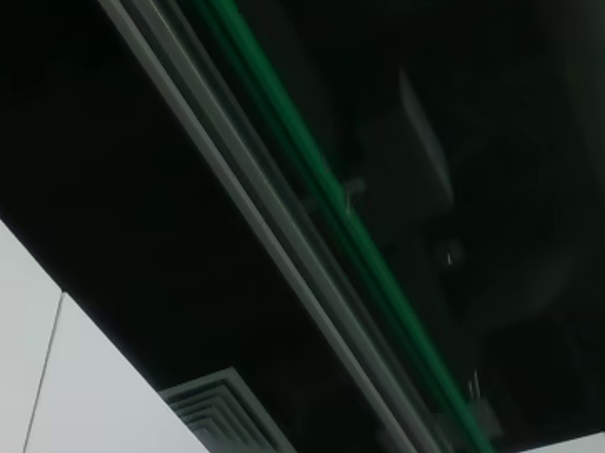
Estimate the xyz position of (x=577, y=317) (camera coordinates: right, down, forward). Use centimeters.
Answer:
(91.7, 30.4, 338.3)

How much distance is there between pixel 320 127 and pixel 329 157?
0.122m

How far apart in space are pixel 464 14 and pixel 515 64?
218mm

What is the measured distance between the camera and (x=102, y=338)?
0.991 metres

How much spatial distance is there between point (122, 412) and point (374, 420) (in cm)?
251.6

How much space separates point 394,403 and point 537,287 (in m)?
0.614

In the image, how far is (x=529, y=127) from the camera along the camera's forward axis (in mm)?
2919

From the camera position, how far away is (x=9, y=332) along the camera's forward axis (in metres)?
0.847

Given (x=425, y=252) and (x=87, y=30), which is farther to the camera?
(x=425, y=252)

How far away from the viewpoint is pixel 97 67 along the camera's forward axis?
2.519 metres

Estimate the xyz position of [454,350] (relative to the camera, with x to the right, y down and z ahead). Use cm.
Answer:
(51.7, 42.4, 344.6)

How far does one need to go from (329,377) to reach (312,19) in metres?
1.191

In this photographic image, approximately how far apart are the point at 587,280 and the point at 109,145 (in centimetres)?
160.0

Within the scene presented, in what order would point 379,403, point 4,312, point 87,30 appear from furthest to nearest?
point 379,403
point 87,30
point 4,312

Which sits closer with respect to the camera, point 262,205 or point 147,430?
point 147,430

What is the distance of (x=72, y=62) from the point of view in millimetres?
2509

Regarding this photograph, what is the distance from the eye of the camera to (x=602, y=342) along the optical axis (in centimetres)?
345.5

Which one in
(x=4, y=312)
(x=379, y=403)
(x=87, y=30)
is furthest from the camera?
(x=379, y=403)

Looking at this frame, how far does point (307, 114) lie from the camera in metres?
2.839

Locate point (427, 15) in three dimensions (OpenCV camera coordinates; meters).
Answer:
(0.329, -0.556, 2.697)

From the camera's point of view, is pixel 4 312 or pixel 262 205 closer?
pixel 4 312

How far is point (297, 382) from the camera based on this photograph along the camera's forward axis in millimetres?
3275

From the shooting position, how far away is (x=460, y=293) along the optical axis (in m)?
3.286
